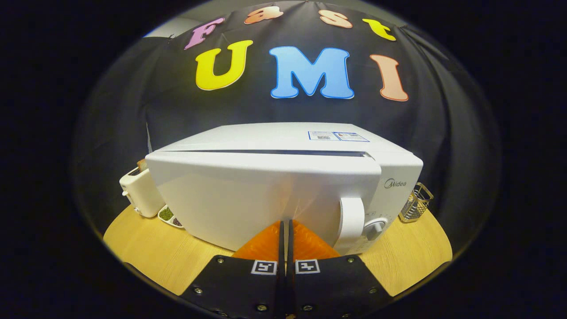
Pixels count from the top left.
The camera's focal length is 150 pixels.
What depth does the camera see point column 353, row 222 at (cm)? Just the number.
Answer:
10.7
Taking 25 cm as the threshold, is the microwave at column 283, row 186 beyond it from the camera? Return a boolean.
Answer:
false
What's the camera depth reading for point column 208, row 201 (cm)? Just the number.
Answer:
15.2
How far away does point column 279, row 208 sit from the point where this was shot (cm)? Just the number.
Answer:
13.6
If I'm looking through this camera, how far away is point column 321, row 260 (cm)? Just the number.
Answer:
6.8
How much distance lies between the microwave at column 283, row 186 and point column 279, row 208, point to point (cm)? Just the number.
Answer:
3.3
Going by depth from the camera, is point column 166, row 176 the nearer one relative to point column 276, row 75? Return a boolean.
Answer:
true
